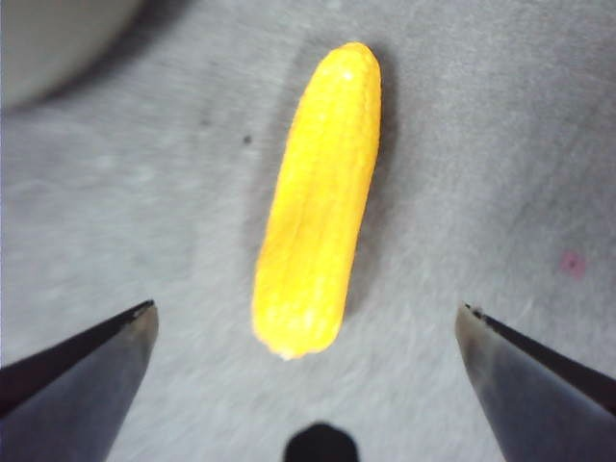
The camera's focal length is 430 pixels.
[request] what's the side-to-side gap from the fingers to the orange-yellow toy corn at column 304, row 264
[reply] left by 0.4 cm
[request] How far ahead of your fingertips is the orange-yellow toy corn at column 304, row 264, counting only the way the gripper faces?
(A) 3.0 cm
(B) 4.3 cm
(C) 6.2 cm
(D) 8.9 cm
[reply] B
